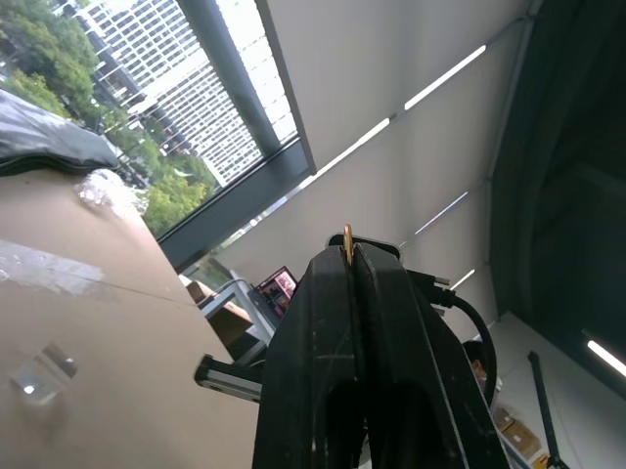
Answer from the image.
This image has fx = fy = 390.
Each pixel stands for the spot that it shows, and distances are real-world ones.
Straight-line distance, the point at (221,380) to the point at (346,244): 9.9 cm.
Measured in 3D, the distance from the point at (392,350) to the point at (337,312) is 1.2 cm.
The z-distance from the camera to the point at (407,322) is 6.4 cm.
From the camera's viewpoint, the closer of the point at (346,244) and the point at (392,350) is the point at (392,350).
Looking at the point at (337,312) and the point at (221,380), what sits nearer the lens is the point at (337,312).
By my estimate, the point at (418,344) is 6.1 cm from the camera.
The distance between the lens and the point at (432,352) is 6.3 cm.
